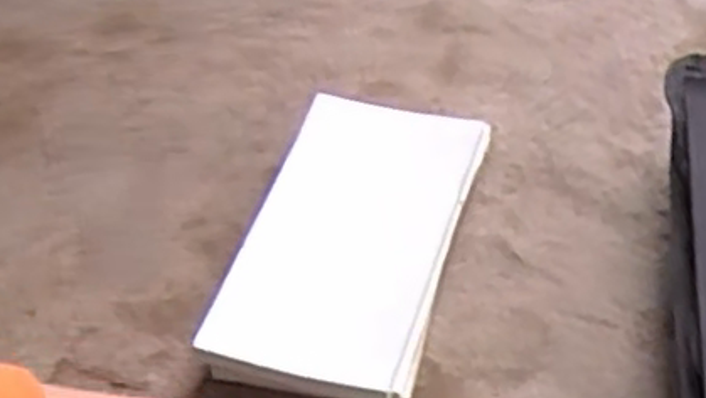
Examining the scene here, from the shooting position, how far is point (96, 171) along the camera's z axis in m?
0.977

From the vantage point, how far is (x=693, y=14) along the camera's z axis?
1068mm

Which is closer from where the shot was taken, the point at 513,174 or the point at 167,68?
the point at 513,174

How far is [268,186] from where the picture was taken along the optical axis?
93.9 centimetres

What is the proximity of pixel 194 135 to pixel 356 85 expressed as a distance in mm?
162

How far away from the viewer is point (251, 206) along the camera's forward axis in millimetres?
925

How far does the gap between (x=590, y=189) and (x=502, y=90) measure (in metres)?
0.150

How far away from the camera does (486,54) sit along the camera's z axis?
106.1cm

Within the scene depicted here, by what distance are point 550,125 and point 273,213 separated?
266 mm

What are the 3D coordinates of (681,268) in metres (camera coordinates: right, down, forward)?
(0.247, 0.053, 0.803)

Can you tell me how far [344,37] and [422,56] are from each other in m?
0.084

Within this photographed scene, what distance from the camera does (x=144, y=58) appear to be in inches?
42.90

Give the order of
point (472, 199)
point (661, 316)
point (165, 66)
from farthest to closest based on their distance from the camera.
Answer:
1. point (165, 66)
2. point (472, 199)
3. point (661, 316)

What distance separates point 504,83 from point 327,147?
0.192 m

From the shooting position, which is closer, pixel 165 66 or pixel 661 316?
pixel 661 316

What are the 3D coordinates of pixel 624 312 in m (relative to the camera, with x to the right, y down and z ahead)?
(0.208, 0.087, 0.813)

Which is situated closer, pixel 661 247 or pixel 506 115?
pixel 661 247

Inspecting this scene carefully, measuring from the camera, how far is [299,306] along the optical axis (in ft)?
2.727

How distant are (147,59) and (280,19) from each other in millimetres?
144

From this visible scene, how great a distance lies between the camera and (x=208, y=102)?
1.033m

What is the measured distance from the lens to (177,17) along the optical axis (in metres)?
1.126

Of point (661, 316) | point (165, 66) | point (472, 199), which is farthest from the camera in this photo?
point (165, 66)

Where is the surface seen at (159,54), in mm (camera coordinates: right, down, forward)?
(-198, -147, 1098)
